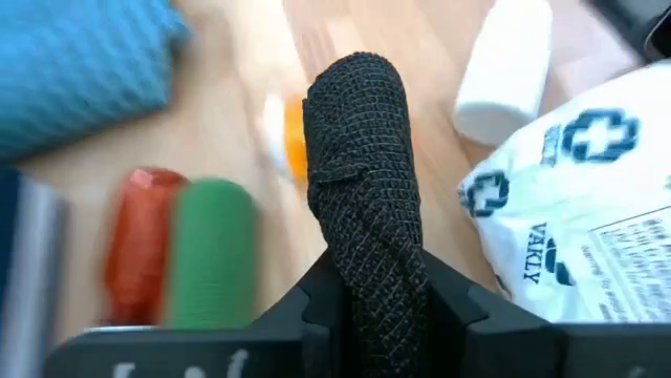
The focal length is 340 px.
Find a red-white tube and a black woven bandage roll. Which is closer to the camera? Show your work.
Red-white tube: at (142, 252), depth ≈ 18.1 cm
Black woven bandage roll: at (361, 189), depth ≈ 8.0 cm
Compare the depths: 8.0 < 18.1
Closer to the camera: black woven bandage roll
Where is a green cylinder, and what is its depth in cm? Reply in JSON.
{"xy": [213, 252], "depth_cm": 15.6}
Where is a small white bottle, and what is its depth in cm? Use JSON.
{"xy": [503, 68], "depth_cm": 16.6}
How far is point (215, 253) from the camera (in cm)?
15.6
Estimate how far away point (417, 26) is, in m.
0.241
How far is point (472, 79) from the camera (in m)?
0.176
